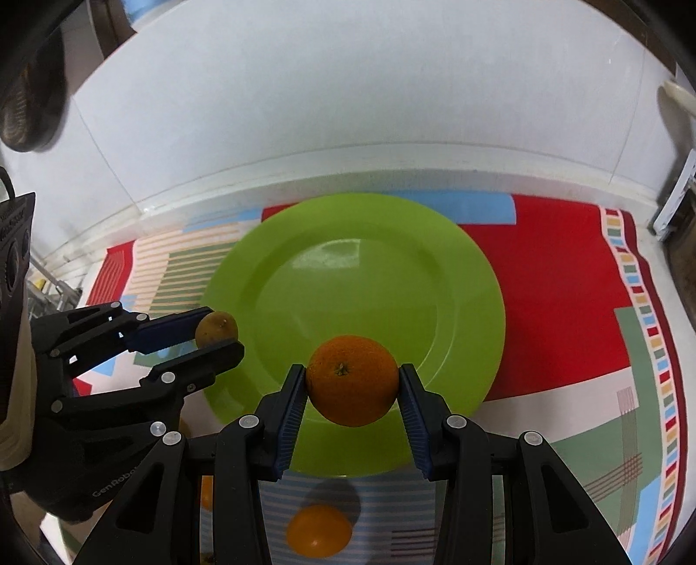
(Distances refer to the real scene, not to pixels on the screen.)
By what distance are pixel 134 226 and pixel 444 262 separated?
14.50 inches

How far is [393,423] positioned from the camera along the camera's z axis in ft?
0.444

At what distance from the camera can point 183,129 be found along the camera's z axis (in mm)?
176

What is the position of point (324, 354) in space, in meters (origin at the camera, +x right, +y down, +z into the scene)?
(-0.011, 0.023, 0.109)

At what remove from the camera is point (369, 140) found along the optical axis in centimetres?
20.2

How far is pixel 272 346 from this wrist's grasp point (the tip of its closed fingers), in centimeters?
7.5

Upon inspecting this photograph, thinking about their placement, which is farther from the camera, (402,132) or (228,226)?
(228,226)

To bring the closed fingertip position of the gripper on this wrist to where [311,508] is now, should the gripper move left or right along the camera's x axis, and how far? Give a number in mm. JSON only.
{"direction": "left", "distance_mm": 22}

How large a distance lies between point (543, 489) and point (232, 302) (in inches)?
8.36

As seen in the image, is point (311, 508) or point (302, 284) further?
point (302, 284)

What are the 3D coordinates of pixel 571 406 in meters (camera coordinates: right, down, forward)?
(0.151, 0.074, 0.127)

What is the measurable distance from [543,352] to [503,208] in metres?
0.134

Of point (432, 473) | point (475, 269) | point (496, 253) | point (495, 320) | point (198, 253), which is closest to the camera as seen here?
point (432, 473)

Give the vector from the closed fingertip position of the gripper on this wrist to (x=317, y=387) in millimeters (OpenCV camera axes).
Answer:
(-15, -1, -25)

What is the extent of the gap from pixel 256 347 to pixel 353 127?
0.191 m

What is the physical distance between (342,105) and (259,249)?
14.0 cm

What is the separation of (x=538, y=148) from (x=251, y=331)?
304 mm

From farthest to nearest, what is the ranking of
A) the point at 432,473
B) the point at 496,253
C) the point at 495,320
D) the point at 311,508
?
the point at 496,253
the point at 495,320
the point at 311,508
the point at 432,473

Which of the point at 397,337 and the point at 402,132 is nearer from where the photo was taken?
the point at 397,337

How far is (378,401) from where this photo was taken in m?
0.101

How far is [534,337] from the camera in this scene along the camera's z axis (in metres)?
0.159

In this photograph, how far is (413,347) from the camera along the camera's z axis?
0.164m

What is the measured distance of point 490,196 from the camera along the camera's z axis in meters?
0.214

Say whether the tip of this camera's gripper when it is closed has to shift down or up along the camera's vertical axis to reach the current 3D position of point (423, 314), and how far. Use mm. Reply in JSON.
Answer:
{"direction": "up", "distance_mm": 26}

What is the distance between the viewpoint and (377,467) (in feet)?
0.387

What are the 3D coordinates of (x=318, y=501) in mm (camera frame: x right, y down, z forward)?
(-20, 120, 125)

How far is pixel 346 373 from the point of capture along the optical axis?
0.331ft
